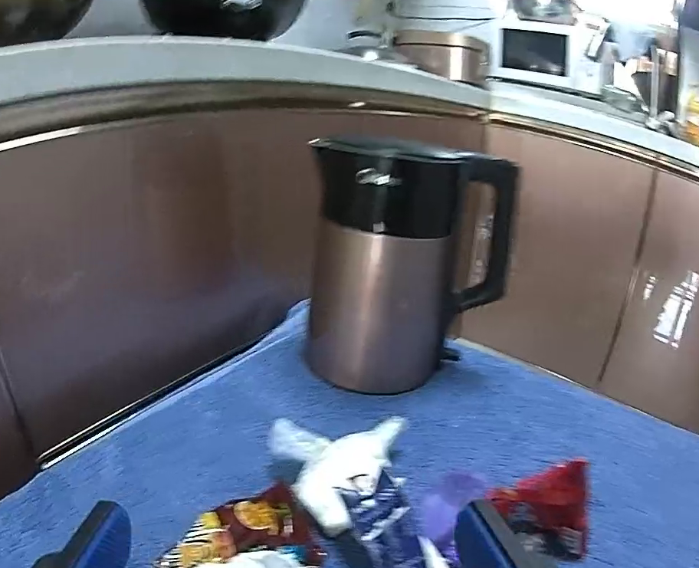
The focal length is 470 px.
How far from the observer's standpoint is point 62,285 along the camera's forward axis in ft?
1.18

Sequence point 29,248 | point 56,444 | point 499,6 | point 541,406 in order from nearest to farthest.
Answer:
point 29,248
point 56,444
point 541,406
point 499,6

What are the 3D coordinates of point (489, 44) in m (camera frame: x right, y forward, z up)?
(0.489, 1.413, 0.832)

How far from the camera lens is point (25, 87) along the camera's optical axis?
281 mm

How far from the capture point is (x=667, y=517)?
309 mm

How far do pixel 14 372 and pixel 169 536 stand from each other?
0.21 meters

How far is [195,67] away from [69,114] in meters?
0.14

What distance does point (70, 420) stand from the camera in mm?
387

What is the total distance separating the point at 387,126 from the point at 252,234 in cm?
33.6

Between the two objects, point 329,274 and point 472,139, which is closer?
point 329,274

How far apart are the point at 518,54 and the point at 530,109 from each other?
0.61 m

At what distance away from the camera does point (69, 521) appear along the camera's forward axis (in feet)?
0.87

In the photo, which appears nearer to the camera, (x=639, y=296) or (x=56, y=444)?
(x=56, y=444)

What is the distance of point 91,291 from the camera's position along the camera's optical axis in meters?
0.39

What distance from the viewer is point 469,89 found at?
38.75 inches

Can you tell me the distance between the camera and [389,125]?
762 mm

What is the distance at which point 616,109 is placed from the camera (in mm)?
1344

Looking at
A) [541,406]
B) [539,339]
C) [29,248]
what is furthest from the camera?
[539,339]

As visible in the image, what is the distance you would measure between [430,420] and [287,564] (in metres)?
0.23

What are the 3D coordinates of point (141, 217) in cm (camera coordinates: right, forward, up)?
(-19.6, 41.8, 7.0)

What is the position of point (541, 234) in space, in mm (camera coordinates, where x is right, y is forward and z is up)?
(506, 1170, 145)

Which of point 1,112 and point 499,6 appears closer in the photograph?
point 1,112

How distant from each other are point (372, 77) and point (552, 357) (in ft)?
3.06
